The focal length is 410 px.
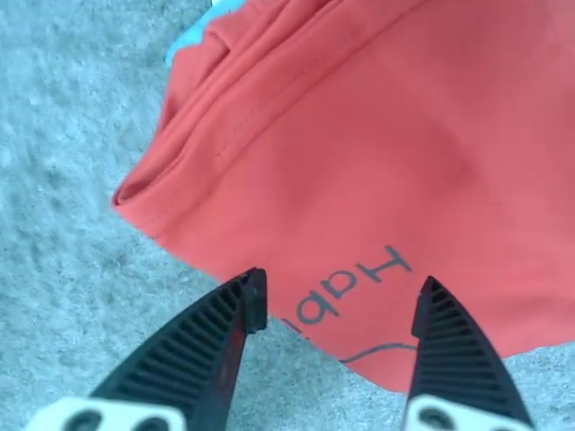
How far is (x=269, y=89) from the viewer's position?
4.89 inches

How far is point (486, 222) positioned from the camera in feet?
0.494

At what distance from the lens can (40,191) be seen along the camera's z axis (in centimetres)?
21.5

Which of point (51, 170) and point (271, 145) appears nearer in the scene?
point (271, 145)

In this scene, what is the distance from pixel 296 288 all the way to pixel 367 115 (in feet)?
0.231

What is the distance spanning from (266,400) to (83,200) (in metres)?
0.169

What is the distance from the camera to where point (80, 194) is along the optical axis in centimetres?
21.6

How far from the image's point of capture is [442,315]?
10.6 cm

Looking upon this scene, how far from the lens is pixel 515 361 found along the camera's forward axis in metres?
0.249

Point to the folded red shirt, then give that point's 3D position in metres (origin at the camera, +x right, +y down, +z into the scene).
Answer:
(359, 136), at (0.026, -0.025, 0.136)

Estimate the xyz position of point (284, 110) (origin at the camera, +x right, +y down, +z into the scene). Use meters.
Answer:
(0.000, -0.032, 0.129)

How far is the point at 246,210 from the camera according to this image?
0.460 ft

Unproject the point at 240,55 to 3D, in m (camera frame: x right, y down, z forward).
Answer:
(-0.013, -0.047, 0.122)

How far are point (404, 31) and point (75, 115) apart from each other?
15.7 centimetres

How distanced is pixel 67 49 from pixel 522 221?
0.205m

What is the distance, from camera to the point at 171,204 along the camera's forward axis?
13.3cm

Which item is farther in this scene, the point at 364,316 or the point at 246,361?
the point at 246,361

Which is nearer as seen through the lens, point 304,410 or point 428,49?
point 428,49
